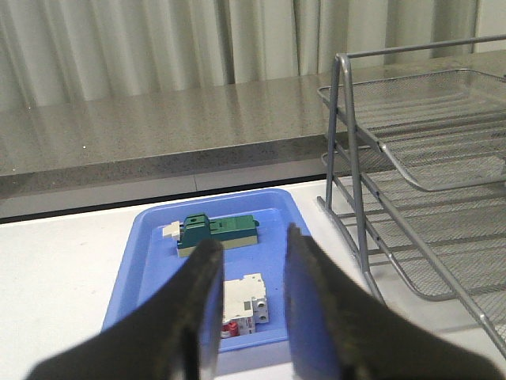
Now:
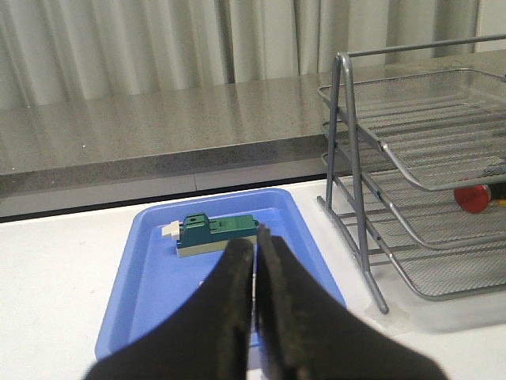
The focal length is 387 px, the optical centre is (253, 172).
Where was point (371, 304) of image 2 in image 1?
hidden
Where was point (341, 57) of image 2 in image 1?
[340, 58]
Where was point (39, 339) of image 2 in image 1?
[40, 339]
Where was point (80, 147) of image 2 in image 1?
[80, 148]
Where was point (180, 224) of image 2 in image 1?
[180, 224]
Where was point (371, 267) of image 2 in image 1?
[371, 267]
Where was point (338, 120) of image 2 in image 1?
[338, 121]
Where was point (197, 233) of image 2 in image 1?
[197, 234]
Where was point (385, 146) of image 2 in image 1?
[384, 146]
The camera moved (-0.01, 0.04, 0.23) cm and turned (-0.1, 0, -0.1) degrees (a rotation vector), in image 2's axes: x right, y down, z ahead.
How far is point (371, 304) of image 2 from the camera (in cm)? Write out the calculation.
Same point in image 1: hidden, so can't triangulate
Depth by eye ≈ 45.4 cm
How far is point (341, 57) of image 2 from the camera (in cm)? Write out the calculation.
Same point in image 1: (340, 58)
Lens distortion: small
Corrected for the turn = (340, 58) rotated by (0.1, 0, 0.1) degrees = (340, 57)
Disparity in x = 340 - 341 = -1 px, too small to triangulate
Depth by eye ≈ 45.2 cm
